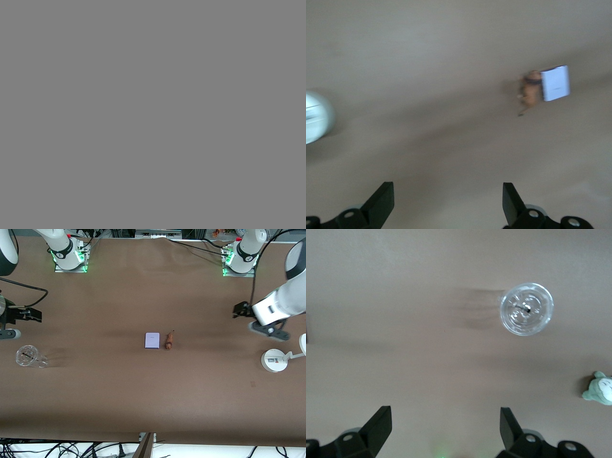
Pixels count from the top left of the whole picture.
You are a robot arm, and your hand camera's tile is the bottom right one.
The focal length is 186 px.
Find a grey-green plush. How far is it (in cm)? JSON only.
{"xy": [600, 389], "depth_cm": 50.7}
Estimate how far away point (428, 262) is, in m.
0.446
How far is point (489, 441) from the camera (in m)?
0.628
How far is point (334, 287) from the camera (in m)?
0.461
